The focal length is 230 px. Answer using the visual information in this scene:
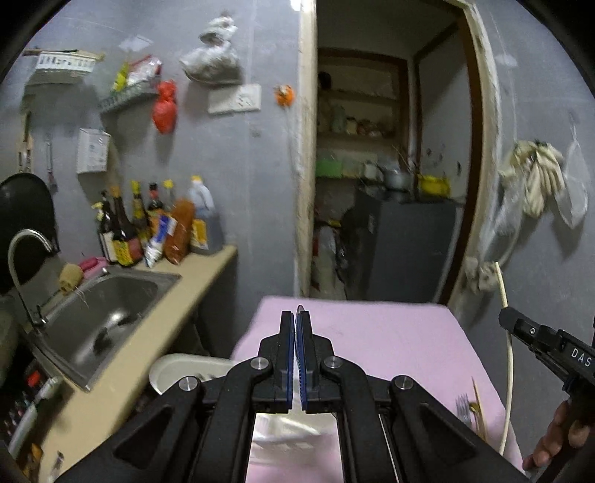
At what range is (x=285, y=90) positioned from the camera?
0.532 metres

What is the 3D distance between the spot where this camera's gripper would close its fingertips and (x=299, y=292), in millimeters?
737

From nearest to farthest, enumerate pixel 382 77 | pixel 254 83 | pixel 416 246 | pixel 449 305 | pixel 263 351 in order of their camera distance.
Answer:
1. pixel 263 351
2. pixel 254 83
3. pixel 449 305
4. pixel 416 246
5. pixel 382 77

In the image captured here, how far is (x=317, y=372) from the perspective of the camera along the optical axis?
72 mm

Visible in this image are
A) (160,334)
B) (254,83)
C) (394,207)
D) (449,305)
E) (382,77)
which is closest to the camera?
(160,334)

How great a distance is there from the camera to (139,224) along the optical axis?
660mm

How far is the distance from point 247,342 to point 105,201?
670mm

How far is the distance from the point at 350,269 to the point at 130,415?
63.82 inches

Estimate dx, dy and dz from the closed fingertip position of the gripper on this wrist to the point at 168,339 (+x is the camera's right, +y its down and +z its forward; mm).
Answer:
(-244, 122, 249)

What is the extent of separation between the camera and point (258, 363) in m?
0.076

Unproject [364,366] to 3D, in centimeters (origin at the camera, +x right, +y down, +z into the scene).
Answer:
(11.8, 18.0, 34.0)

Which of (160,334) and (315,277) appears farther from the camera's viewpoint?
(315,277)

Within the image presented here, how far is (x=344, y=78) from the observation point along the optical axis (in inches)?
59.18

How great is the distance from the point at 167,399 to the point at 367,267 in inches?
50.31

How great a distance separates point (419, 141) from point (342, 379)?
6.423 ft

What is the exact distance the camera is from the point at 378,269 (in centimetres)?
116.9

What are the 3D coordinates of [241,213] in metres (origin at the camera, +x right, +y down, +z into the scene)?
(-0.174, -0.153, 0.739)

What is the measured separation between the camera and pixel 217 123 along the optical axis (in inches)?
24.05

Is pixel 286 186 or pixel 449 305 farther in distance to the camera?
pixel 449 305

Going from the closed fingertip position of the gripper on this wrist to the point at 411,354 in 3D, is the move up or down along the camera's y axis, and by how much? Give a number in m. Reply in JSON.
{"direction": "down", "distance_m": 0.143}

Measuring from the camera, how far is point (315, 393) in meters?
0.063

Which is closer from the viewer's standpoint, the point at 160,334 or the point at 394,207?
the point at 160,334

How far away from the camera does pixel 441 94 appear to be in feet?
3.178

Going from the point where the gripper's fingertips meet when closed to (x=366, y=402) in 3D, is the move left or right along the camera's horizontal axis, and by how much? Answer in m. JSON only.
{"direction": "right", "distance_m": 0.021}

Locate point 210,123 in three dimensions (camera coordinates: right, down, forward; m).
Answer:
(-0.270, -0.439, 0.611)

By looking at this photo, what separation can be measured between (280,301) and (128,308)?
53.3 centimetres

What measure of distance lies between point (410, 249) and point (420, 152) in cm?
94.6
